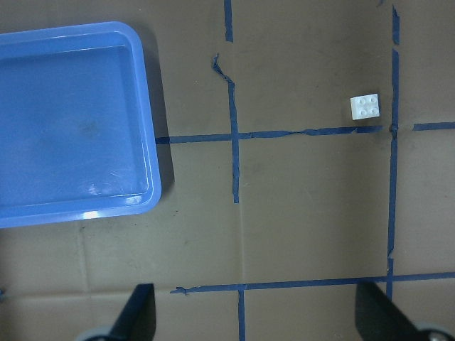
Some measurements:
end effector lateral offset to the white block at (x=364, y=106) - Right by 17.8 cm
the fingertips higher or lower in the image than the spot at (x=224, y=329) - Higher
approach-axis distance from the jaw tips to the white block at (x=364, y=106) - 31.4 cm
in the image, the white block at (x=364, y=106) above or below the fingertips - Above
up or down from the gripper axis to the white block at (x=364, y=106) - Up
